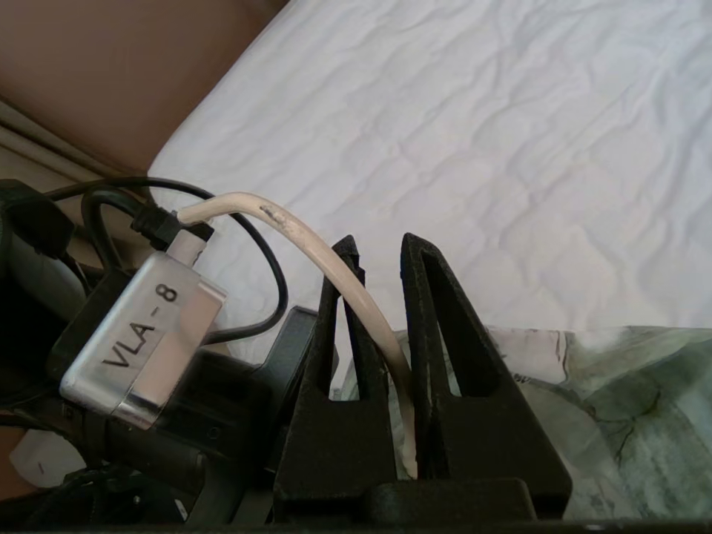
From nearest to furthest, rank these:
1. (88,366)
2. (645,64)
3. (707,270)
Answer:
(88,366) < (707,270) < (645,64)

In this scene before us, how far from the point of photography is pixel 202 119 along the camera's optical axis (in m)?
0.830

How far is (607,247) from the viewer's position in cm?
49.3

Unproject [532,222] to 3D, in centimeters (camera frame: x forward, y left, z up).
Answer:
(53.4, -19.5, 5.0)

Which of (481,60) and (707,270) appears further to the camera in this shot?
(481,60)

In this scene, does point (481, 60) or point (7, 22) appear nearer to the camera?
point (481, 60)

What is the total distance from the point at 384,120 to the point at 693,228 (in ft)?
1.273

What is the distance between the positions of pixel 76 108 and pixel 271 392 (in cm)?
155.2

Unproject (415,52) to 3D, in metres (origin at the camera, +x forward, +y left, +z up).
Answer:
(0.677, -0.083, 0.303)

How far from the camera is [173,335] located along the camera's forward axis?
12.5cm

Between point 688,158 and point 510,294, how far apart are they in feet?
0.724

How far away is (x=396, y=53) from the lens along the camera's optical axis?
69.3 centimetres

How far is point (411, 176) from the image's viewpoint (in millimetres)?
620

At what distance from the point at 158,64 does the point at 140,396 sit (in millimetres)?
1623

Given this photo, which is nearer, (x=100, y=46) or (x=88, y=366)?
(x=88, y=366)

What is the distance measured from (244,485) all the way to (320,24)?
76.5cm

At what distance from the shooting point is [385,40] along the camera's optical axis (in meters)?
0.708

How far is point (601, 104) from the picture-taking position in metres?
0.540

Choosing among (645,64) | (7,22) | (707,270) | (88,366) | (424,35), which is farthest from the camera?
(7,22)

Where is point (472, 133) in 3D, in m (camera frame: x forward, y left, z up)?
(0.601, -0.145, 0.167)

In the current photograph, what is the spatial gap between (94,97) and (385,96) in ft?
3.775

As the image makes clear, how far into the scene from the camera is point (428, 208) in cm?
59.5

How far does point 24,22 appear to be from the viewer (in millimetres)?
1213
